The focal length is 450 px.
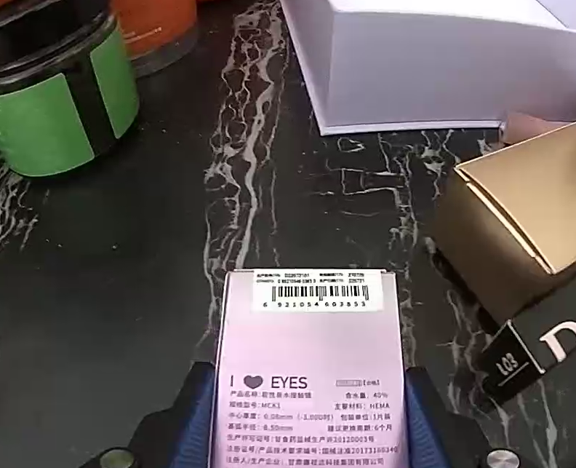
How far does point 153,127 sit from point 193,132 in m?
0.020

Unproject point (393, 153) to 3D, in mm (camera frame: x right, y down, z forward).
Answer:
(44, -34, 182)

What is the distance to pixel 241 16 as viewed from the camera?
0.257 metres

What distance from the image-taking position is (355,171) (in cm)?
17.5

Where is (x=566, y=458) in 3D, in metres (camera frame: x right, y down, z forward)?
(0.086, 0.069, 0.106)

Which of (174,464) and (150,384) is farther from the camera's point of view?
(150,384)

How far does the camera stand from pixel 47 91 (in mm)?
141

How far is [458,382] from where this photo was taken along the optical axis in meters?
0.124

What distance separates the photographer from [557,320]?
10.7 cm

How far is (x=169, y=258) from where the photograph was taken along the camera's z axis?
0.151m

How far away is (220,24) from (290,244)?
0.169m

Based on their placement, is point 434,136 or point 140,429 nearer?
point 140,429

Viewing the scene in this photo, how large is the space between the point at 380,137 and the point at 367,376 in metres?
0.113

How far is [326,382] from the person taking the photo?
109 millimetres

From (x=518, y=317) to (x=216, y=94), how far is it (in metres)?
0.164

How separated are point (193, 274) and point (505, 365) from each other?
10.3 cm

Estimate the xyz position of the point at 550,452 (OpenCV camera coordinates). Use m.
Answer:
(0.081, 0.066, 0.108)

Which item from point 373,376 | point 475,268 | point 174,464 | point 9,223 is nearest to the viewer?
point 174,464

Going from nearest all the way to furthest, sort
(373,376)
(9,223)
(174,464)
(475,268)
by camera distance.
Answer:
1. (174,464)
2. (373,376)
3. (475,268)
4. (9,223)

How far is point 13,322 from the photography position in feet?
0.445

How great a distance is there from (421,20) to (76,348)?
0.167 m

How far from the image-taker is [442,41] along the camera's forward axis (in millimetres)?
155
